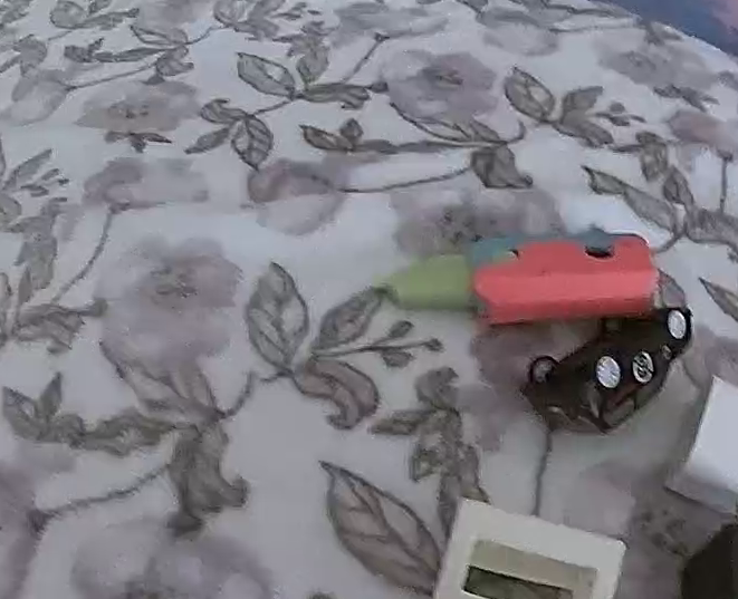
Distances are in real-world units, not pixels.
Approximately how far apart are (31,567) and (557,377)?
0.635 feet

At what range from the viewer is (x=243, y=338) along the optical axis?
0.856 ft

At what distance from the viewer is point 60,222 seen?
12.11 inches

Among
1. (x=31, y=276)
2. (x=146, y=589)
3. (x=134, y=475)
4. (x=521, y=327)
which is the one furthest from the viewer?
(x=31, y=276)

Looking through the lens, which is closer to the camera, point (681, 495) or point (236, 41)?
point (681, 495)

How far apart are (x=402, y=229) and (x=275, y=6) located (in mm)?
227

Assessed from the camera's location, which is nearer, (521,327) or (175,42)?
(521,327)

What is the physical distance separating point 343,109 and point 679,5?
24.4 cm

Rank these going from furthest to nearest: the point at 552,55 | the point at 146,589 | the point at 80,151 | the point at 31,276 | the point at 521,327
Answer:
1. the point at 552,55
2. the point at 80,151
3. the point at 31,276
4. the point at 521,327
5. the point at 146,589

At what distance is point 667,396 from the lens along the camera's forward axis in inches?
9.37

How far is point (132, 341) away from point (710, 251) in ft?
0.823

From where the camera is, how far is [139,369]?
0.254 meters

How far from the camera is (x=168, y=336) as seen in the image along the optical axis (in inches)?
10.35

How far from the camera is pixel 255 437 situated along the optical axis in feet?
0.770

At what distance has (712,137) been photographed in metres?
0.336

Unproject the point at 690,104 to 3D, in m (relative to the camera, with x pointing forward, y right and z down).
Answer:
(0.356, 0.178, -0.121)

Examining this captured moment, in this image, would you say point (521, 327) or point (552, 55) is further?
point (552, 55)

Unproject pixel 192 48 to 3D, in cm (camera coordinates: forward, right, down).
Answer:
(39.7, -11.2, -15.8)

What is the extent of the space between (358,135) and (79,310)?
0.504 ft

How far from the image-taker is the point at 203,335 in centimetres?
26.3

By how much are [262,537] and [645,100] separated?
0.303m

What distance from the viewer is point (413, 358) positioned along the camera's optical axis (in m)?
0.252

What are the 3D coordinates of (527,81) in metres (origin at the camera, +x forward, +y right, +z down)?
(0.362, 0.083, -0.124)
